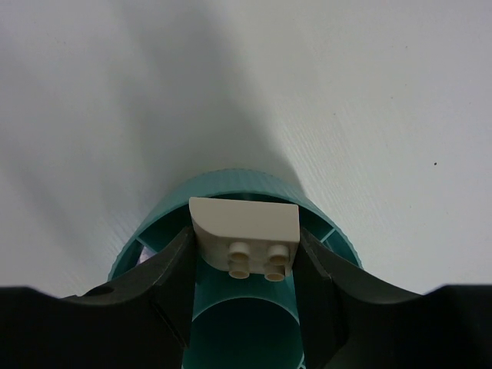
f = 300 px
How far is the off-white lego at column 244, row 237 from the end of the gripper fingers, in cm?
2.6 cm
